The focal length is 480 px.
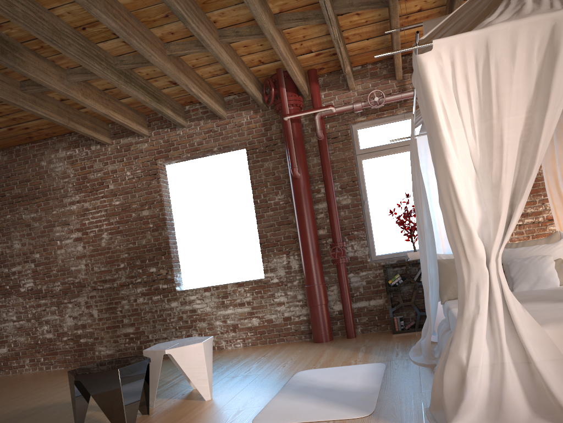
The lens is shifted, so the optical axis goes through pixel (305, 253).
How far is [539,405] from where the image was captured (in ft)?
8.08

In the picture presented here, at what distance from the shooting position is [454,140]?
2552mm

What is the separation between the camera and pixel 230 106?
21.4 ft

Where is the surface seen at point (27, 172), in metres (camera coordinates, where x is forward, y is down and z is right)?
(7.20, -1.21, -4.13)

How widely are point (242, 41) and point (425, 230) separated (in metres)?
2.85

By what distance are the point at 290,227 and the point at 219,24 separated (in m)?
2.58

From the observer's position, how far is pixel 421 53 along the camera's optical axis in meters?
2.87

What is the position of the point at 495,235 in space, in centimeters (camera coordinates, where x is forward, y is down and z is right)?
(253, -9, 99)

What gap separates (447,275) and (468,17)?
2284mm

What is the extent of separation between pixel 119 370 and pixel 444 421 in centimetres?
220

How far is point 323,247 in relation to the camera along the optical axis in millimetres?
6292

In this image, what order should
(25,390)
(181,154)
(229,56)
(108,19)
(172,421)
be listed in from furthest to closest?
(181,154), (25,390), (229,56), (108,19), (172,421)

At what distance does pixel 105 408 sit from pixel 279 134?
163 inches

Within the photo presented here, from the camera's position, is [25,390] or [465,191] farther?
[25,390]

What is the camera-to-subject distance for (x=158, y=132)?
6.75 m

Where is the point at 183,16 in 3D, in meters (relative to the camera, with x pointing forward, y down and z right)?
(4.09, -2.00, -1.03)

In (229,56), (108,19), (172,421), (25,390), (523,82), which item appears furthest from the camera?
(25,390)

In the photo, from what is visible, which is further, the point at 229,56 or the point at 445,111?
the point at 229,56

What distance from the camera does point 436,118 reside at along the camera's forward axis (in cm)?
255

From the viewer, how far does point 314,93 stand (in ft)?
19.8

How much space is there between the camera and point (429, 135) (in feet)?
9.86

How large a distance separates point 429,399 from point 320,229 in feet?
11.1

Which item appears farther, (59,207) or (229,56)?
(59,207)
